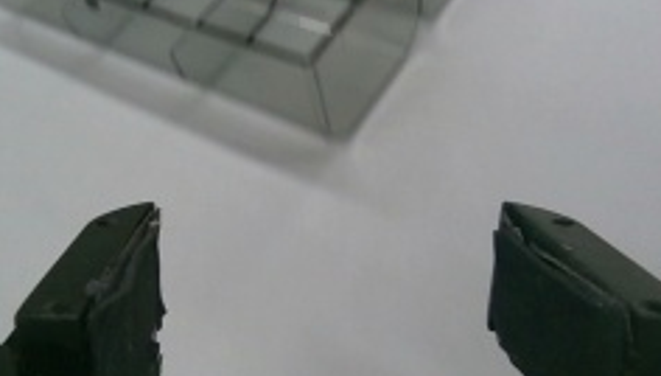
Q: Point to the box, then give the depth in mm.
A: (245, 4), 249 millimeters
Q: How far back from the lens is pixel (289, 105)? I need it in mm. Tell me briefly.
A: 197 millimeters.
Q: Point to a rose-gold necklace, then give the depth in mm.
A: I can't answer that: there isn't a rose-gold necklace in the photo.
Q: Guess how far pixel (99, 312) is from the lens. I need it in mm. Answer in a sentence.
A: It's about 67 millimeters away.
